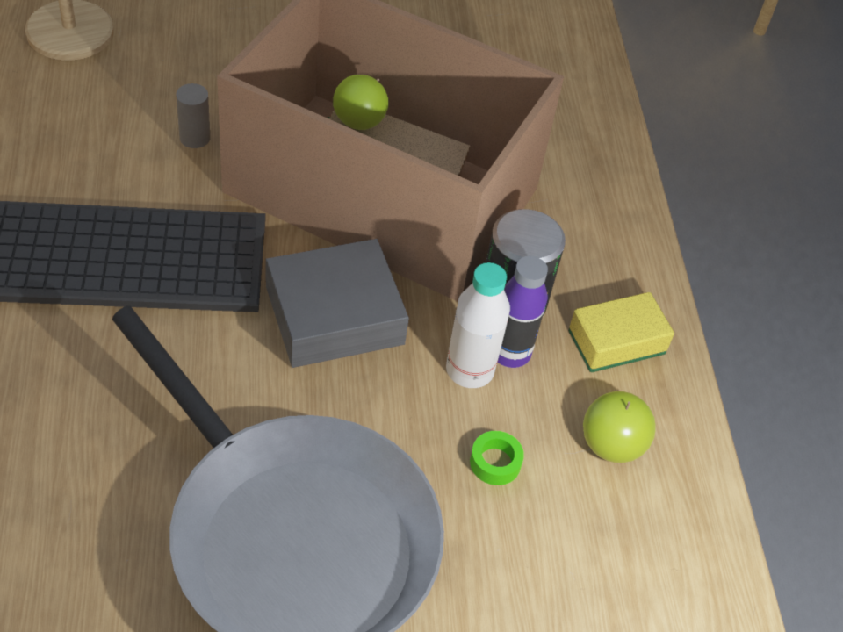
The point at (620, 326) appears at a camera distance of 4.2 feet.
Measured from the camera, the pan near (297, 519) is 3.7 feet away.
Relative to the camera, the cylinder near (193, 115) sits at a depth of 4.5 feet.
Looking at the point at (200, 1) and the bottle near (523, 311), what sits nearer the lens is the bottle near (523, 311).
The sponge near (620, 332) is at a depth of 4.2 feet.
